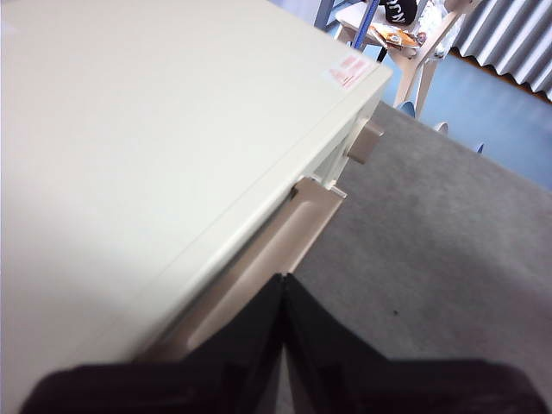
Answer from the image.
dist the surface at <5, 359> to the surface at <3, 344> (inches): 0.2
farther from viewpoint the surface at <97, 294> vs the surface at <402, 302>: surface at <402, 302>
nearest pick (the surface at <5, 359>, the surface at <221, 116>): surface at <5, 359>
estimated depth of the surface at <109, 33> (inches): 9.5
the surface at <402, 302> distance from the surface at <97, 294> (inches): 13.7
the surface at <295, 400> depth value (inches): 4.3
